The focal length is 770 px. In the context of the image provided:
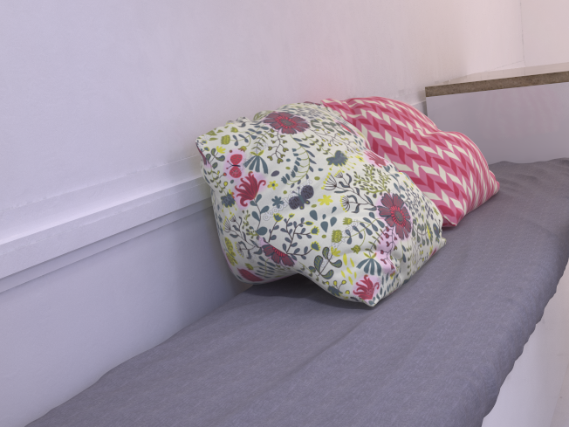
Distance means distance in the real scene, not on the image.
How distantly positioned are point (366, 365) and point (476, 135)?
2.32 m

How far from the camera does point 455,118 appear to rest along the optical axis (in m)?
3.49

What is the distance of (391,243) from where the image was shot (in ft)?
5.57

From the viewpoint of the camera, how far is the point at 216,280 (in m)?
1.96

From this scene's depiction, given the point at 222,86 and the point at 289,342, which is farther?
the point at 222,86

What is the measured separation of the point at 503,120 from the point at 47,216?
8.03 feet

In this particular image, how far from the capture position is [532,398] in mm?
1770

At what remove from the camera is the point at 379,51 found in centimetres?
312

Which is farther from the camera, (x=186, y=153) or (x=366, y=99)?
(x=366, y=99)

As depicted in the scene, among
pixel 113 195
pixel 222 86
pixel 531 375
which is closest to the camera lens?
pixel 113 195

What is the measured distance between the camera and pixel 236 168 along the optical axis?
1.73m

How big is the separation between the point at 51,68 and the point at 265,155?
0.50 meters

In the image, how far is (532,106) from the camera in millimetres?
3338

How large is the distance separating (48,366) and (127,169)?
455 millimetres

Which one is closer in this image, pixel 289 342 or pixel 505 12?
pixel 289 342

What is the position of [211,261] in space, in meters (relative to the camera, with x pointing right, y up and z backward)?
(-0.18, -0.12, -1.94)

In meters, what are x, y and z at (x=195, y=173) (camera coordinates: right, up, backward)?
(-0.21, 0.10, -1.88)

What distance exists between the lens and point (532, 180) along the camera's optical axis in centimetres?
286

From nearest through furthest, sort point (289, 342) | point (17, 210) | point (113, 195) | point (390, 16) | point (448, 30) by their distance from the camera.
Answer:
point (17, 210) → point (289, 342) → point (113, 195) → point (390, 16) → point (448, 30)

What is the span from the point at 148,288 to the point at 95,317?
0.18m

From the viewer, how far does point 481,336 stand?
4.61 ft

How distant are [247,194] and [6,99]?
558 mm

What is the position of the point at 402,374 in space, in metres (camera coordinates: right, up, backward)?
(0.20, -0.27, -1.27)
